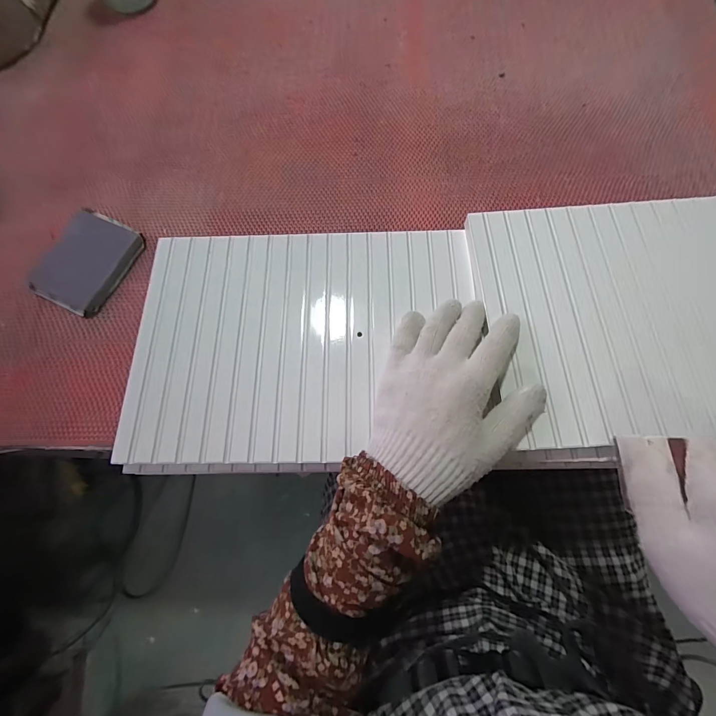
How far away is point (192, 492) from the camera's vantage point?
3.532ft

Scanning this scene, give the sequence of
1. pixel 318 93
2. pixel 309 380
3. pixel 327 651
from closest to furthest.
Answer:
pixel 327 651 < pixel 309 380 < pixel 318 93

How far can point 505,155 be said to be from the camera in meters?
0.52

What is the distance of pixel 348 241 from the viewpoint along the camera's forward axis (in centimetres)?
36.0

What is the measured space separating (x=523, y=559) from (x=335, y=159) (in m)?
0.58

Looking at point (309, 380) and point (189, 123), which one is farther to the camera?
point (189, 123)

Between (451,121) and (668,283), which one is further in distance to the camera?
(668,283)

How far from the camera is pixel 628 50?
574mm

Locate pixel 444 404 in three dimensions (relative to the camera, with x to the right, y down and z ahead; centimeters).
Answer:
(6.0, 3.3, 25.0)

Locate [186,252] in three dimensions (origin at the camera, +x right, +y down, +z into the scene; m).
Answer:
(-0.171, -0.106, 0.358)

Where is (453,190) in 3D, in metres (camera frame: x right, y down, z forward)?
(0.135, -0.237, 0.507)

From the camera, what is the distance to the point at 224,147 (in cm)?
54.2

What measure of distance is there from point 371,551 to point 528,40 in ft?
2.54

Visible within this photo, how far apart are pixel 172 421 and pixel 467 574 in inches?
14.53

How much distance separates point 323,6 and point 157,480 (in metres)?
1.24

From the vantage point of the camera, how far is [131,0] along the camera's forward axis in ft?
2.03

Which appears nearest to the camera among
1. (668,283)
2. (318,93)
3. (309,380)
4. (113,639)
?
(309,380)

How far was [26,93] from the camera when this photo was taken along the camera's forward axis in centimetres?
58.2

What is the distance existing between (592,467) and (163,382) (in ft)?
1.21

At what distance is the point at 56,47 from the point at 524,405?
0.93 m

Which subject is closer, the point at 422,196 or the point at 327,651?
the point at 327,651

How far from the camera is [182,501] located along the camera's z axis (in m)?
1.07

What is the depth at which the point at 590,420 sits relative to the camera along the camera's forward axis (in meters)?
0.70
